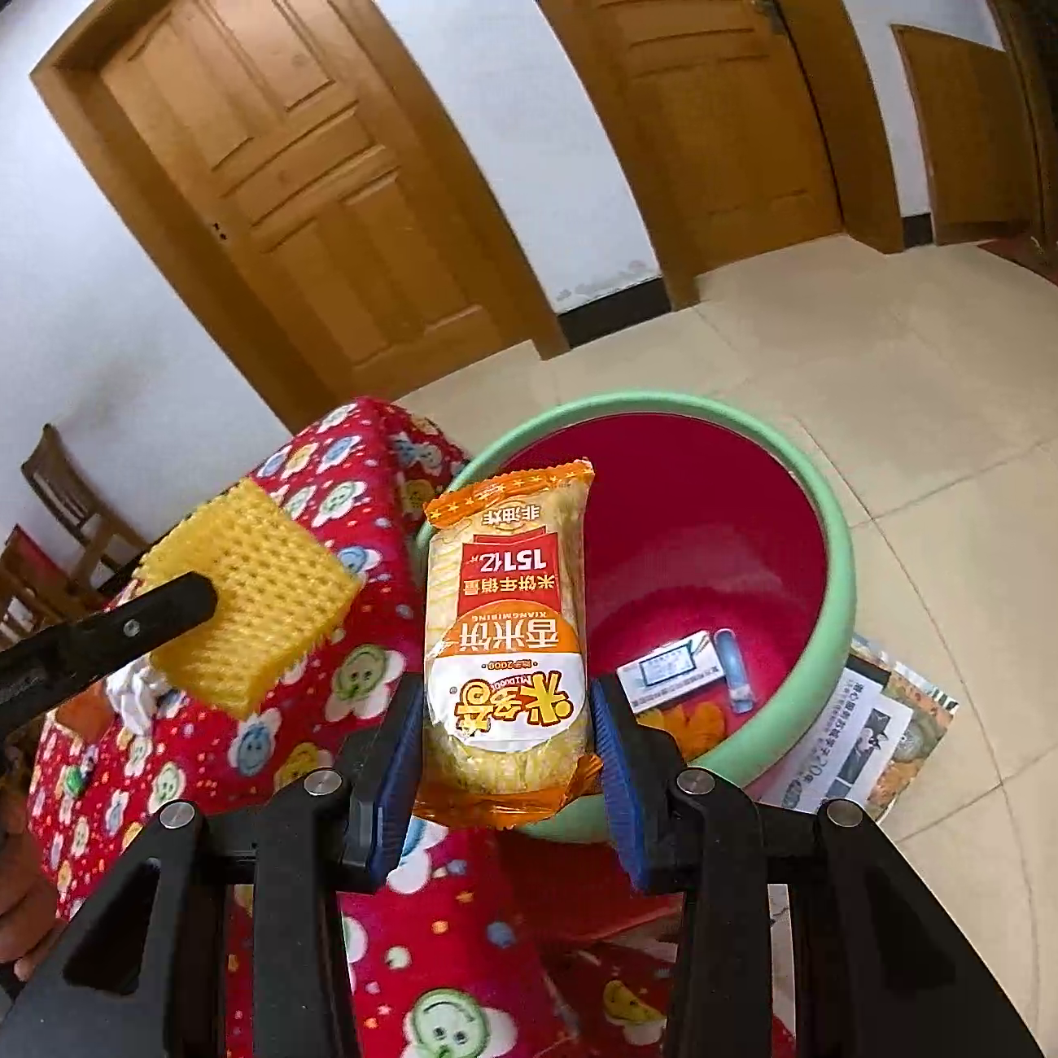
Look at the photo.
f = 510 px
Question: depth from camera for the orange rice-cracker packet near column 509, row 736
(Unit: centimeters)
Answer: Estimated at 10.1 cm.

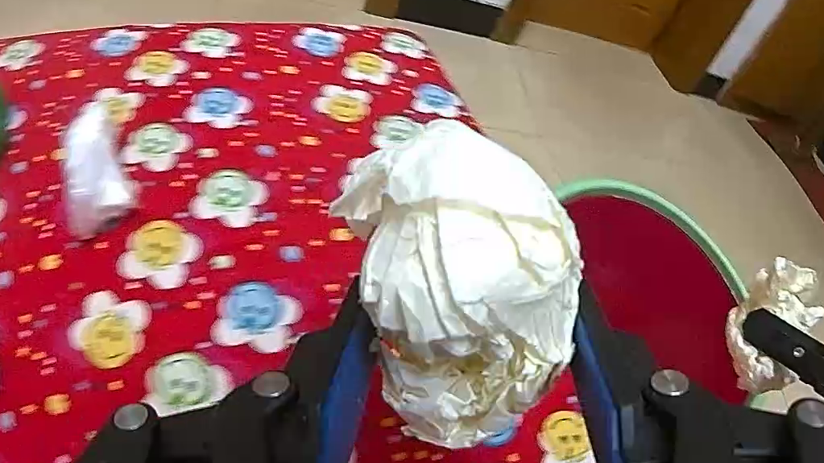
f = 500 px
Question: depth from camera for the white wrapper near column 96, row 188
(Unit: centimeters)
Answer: Estimated at 18.5 cm.

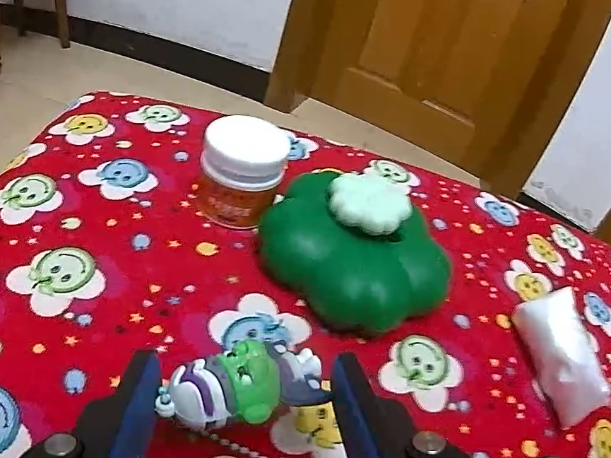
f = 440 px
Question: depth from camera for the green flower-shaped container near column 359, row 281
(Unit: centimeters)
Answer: Estimated at 17.3 cm.

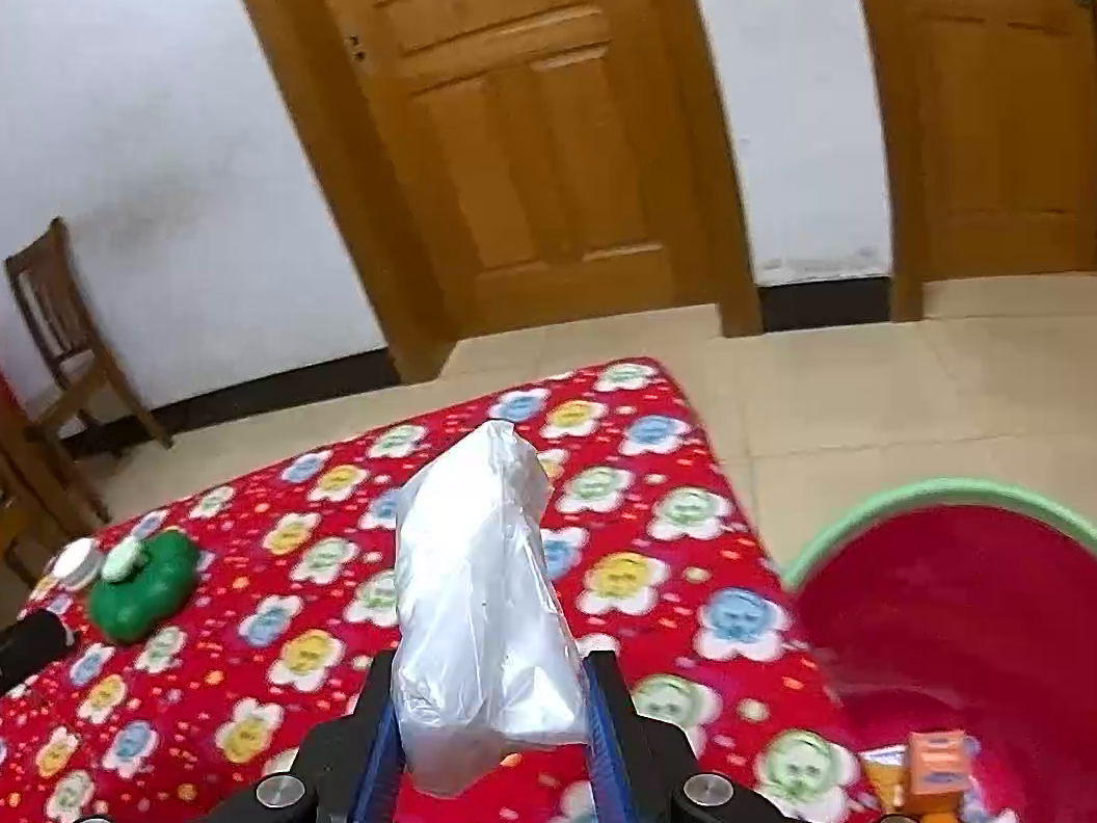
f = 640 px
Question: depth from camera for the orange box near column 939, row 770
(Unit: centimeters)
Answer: Estimated at 33.6 cm.

